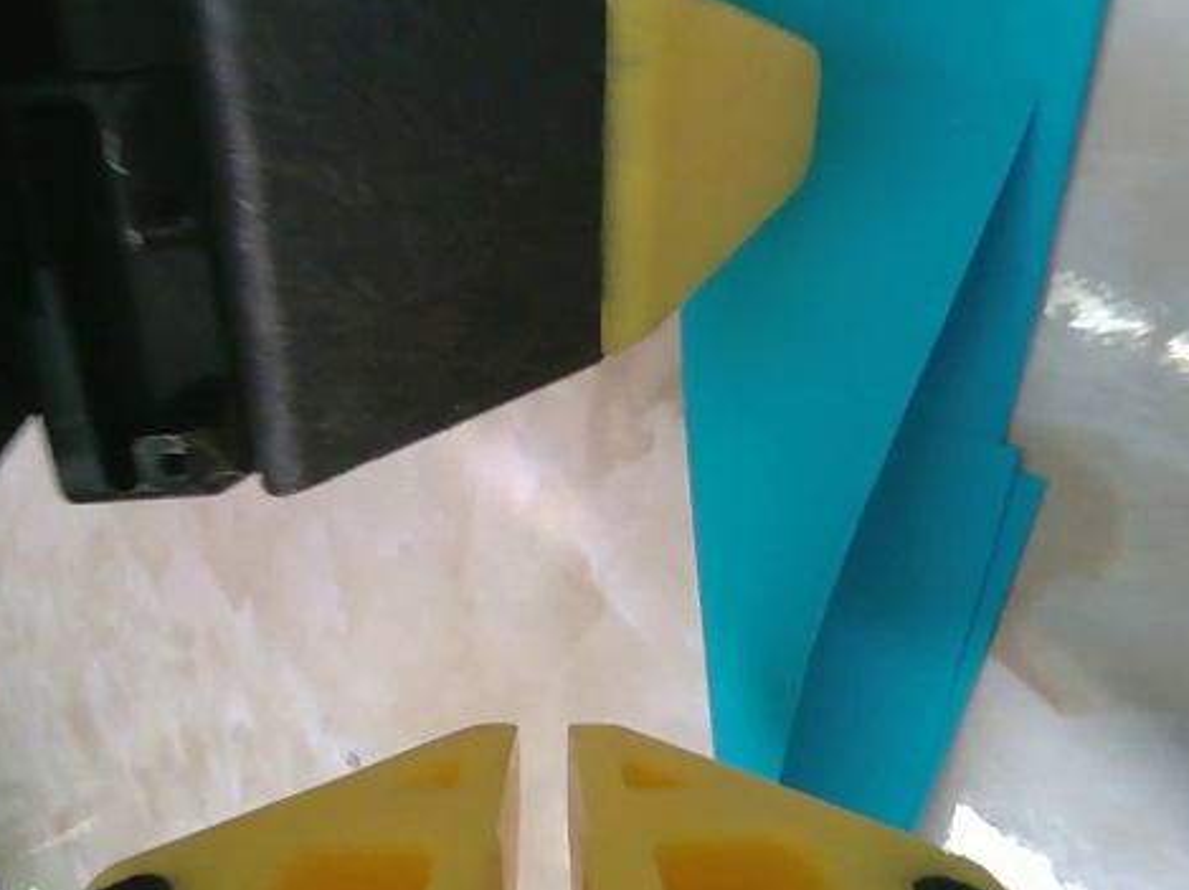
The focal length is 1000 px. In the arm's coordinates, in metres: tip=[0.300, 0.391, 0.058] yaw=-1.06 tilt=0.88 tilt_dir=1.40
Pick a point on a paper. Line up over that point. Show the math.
Paper: pixel (868, 280)
Where the gripper would land: (797, 682)
Offset right in the image ≈ 0.011 m
Offset up in the image ≈ 0.051 m
Image right, in the arm's axes = (cos(yaw), sin(yaw)) = (cos(-1.06), sin(-1.06)) = (0.489, -0.872)
Image up, in the arm's axes = (-sin(yaw), cos(yaw)) = (0.872, 0.489)
Move = offset right * image right + offset up * image up = 0.011 * (0.489, -0.872) + 0.051 * (0.872, 0.489) = (0.050, 0.015) m
Target = tip + move = (0.300, 0.391) + (0.050, 0.015) = (0.350, 0.406) m
Length of the move = sqrt(0.050^2 + 0.015^2) = 0.052 m
Lined up before moving (within 0.02 m)? 0.052 >= 0.02, so no
